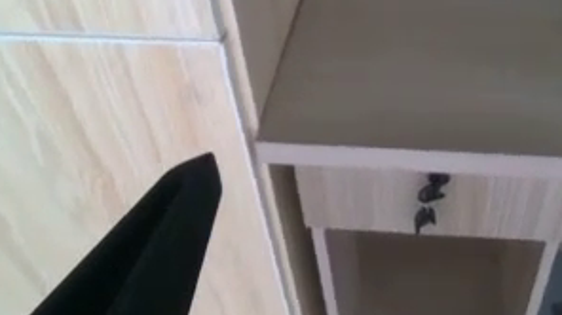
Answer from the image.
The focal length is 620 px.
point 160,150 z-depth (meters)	0.57
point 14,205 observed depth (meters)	0.66
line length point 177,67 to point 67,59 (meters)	0.08
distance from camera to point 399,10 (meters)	0.65
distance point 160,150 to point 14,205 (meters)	0.18
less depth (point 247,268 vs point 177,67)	point 177,67
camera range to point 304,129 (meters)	0.55
